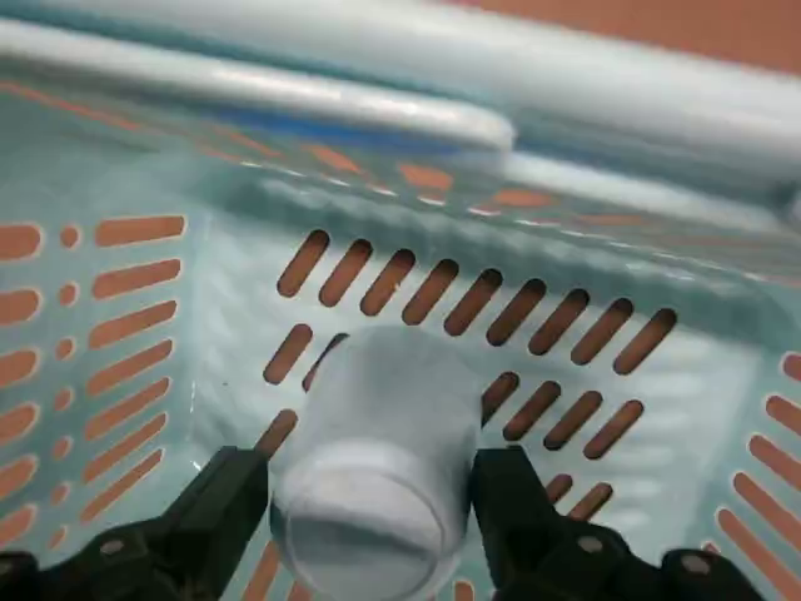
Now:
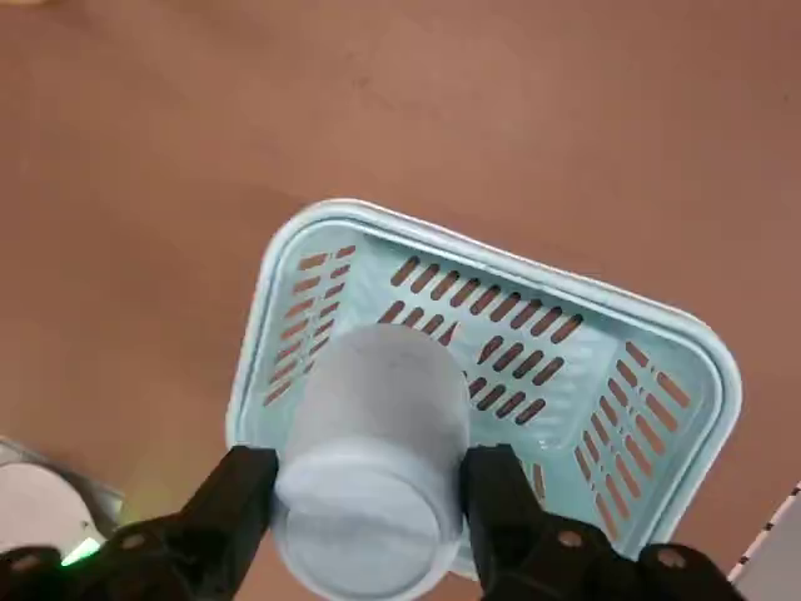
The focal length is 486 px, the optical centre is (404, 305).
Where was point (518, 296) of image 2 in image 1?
[541, 286]
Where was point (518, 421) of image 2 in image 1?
hidden
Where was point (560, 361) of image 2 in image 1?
[636, 407]
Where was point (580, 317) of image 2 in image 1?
[670, 315]
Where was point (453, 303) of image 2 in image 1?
[410, 317]
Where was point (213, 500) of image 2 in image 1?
on the gripper
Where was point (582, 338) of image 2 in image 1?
[679, 357]
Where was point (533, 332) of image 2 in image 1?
[578, 356]
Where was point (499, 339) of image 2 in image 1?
[512, 379]
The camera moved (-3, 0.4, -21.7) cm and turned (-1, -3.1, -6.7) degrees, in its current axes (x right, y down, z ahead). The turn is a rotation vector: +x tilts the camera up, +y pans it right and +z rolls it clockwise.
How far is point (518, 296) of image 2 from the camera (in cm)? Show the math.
Same point in image 1: (541, 286)
Lens distortion: small
Corrected for the turn = (541, 286) rotated by (1, 3.1, 6.7) degrees = (572, 295)
Shift in x = 572 − 518 = 54 px
Pixels from centre = 572 − 404 = 168 px
Depth = (focal length × move right − pixels from centre × move ahead) / shift = (486 × (-3) − 168 × (-21.7)) / 54 = (-1458 − (-3645.6)) / 54 = 2187.6 / 54 = 40.5 cm
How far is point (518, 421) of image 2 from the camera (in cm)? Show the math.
Same point in image 1: hidden, so can't triangulate
Depth by eye ≈ 43.8 cm
